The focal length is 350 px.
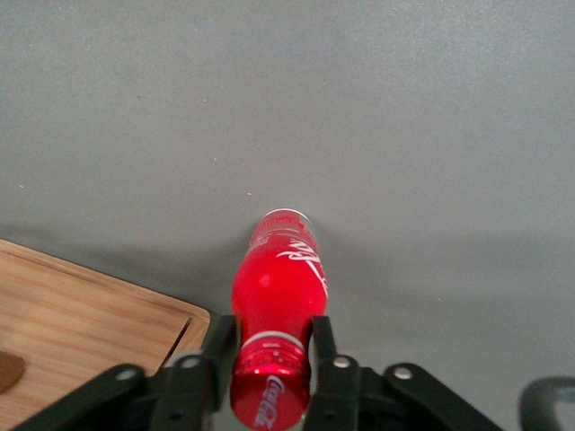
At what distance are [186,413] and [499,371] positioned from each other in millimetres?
355

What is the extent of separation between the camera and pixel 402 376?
0.098 m

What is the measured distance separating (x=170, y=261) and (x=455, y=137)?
0.262 meters

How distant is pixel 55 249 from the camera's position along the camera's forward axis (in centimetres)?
29.7

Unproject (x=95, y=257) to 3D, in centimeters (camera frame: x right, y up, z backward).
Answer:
(-17.1, -3.6, -29.9)

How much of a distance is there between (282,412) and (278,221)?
0.496 feet

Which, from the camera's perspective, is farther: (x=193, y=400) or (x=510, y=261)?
(x=510, y=261)

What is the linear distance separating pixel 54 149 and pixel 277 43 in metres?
0.197

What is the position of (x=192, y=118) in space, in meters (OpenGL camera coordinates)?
(-0.078, 0.077, -0.273)

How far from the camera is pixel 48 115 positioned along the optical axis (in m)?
0.270

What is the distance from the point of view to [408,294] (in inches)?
12.38

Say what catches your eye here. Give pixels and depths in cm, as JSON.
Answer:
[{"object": "red cap", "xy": [269, 396], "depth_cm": 11.6}, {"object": "Coca-Cola bottle", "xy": [276, 306], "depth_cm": 15.2}]

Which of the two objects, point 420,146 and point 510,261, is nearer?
point 420,146

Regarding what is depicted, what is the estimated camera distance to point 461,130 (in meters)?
0.280

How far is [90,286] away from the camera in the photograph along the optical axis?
0.268m

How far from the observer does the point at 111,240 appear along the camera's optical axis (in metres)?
0.296

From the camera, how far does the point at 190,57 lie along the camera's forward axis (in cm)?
26.2

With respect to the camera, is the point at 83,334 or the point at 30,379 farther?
the point at 83,334
